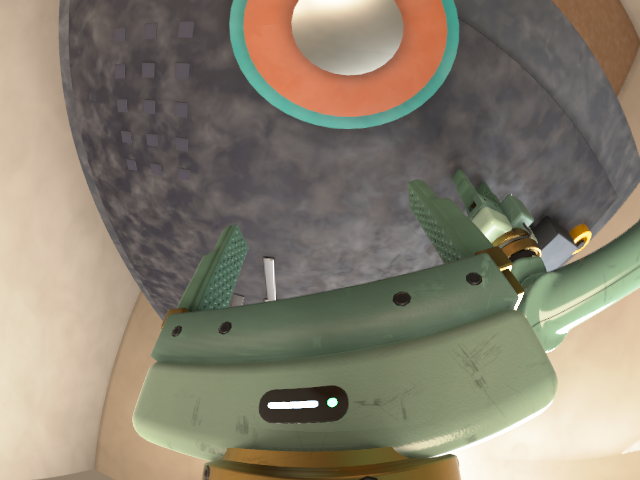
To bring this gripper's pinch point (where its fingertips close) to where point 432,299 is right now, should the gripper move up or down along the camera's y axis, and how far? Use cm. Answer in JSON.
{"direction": "down", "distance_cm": 3.0}

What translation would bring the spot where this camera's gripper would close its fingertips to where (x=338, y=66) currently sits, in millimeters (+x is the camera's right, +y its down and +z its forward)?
(15, -145, 33)

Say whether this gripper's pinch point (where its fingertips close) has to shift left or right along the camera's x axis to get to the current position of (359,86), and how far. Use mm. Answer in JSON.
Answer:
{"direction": "right", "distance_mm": 39}

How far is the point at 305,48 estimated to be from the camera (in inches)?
6.81

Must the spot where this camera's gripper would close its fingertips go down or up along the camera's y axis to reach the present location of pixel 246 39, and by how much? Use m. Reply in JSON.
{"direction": "up", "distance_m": 0.182}

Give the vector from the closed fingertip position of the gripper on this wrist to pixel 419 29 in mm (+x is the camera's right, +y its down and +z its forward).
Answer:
(93, -186, 6)

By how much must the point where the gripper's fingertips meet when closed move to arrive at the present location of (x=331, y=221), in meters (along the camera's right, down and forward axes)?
(0.017, -0.015, 0.251)

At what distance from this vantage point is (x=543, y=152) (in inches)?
10.04

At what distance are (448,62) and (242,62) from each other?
221 mm

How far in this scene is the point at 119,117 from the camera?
250mm

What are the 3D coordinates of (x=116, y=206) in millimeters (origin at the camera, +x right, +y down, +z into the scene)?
(-434, -71, 390)

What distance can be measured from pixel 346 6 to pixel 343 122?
0.134 meters

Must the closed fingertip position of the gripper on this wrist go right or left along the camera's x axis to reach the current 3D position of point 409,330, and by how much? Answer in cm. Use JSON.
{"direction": "right", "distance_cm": 1.9}

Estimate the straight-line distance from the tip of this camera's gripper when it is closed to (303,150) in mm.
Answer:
188

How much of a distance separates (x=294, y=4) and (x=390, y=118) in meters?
0.163

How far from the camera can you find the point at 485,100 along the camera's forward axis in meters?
0.224

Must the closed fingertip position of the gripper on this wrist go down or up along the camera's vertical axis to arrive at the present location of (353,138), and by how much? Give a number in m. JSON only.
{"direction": "up", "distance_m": 0.114}

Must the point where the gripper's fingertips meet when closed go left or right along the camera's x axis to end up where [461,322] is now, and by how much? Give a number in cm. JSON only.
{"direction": "right", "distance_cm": 3.2}

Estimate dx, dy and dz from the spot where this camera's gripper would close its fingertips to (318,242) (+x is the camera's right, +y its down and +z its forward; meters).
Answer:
(-0.004, 0.020, 0.292)

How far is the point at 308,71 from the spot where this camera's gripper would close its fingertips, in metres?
0.161
